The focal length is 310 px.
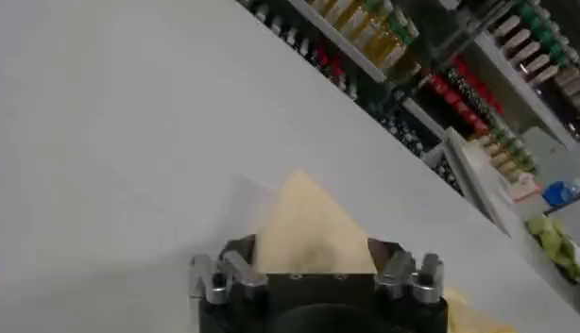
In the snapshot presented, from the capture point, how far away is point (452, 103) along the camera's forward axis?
4.439 feet

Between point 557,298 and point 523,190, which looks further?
point 523,190

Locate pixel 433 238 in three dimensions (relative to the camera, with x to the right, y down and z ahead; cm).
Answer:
(21.0, 10.5, 45.1)

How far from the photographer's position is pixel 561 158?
5.043ft

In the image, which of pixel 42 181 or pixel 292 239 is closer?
pixel 42 181

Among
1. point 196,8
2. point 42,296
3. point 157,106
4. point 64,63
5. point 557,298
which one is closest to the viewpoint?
point 42,296

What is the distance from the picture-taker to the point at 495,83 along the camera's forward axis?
155.4 cm

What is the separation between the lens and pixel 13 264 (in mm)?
135

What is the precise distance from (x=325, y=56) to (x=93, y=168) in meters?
1.242

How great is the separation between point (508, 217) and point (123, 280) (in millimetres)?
1088

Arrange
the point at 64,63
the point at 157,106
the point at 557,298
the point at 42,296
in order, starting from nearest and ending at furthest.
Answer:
the point at 42,296 → the point at 64,63 → the point at 157,106 → the point at 557,298

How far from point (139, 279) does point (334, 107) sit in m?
0.401

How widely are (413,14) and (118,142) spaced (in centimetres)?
154.0

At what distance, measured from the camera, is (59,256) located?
14.8cm

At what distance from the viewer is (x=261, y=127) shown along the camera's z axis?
0.328 meters

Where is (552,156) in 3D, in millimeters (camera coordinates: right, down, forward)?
(1353, -54, 1579)

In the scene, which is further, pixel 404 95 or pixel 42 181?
pixel 404 95

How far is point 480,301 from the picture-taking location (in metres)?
0.432

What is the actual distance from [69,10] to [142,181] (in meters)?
0.161

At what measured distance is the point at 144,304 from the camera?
0.520ft

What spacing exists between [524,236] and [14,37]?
3.853 ft

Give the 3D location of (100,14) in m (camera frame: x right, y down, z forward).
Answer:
(-0.163, -0.131, 0.269)

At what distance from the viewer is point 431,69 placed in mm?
1160
